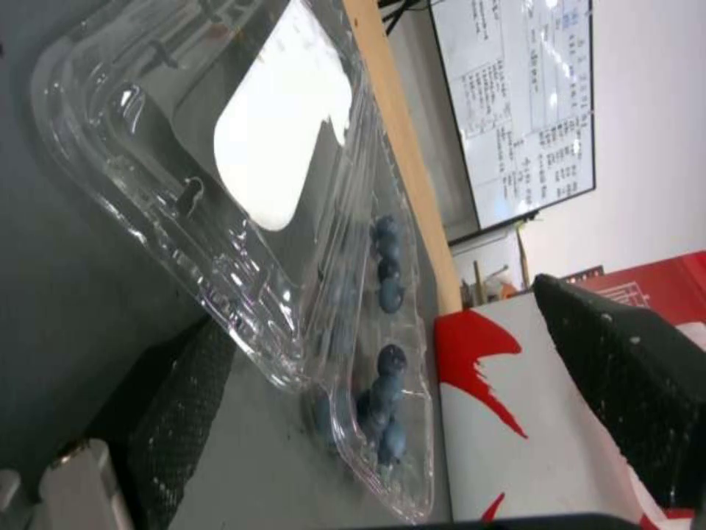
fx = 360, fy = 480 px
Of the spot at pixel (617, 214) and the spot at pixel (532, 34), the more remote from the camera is the spot at pixel (617, 214).
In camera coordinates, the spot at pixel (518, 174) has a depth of 9.2 ft.
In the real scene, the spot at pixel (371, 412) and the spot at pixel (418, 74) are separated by 9.3 ft, point to point.
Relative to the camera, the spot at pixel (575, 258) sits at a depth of 10.2 ft.
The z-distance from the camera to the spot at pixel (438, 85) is 9.1 ft.
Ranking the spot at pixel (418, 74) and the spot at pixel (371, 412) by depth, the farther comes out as the spot at pixel (418, 74).
